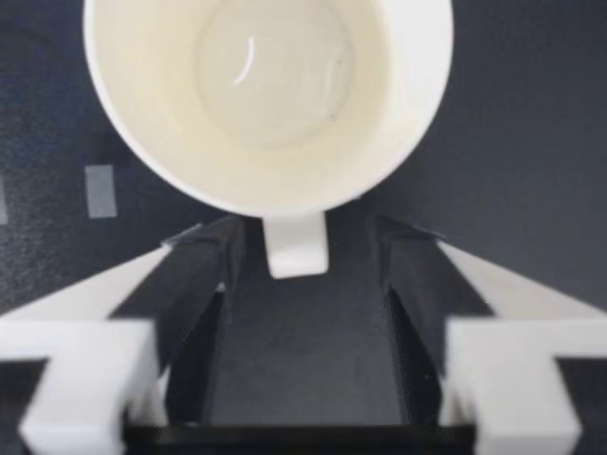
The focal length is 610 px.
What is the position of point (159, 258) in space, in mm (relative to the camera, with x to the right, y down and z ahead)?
(-22, 3, 95)

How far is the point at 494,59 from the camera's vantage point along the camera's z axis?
8.58 inches

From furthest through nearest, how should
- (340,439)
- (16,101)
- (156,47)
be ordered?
(16,101), (156,47), (340,439)

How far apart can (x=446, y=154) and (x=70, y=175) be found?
0.454 feet

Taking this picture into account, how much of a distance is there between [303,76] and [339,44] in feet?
0.054

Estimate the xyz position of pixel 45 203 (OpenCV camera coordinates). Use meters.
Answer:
(-0.094, -0.012, 0.222)

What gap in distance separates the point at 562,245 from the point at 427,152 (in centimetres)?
6.4

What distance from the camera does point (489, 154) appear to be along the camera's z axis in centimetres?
22.4

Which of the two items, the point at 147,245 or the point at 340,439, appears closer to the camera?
the point at 340,439

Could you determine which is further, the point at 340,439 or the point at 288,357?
the point at 288,357

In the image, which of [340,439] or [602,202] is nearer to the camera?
[340,439]

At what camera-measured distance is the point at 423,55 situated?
0.484ft

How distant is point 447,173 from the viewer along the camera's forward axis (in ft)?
0.739

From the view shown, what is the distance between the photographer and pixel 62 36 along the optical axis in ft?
0.696

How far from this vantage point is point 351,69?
0.212 metres

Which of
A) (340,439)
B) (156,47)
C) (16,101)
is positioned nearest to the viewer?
(340,439)

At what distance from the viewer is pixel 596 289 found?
235 mm

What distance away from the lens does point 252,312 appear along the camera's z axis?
0.762 ft

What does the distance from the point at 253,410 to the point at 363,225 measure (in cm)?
8.6

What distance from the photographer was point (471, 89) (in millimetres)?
220

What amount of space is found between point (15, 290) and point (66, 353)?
0.182m

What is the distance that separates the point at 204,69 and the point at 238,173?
0.206 ft

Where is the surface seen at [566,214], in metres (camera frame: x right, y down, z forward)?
(0.101, -0.008, 0.229)
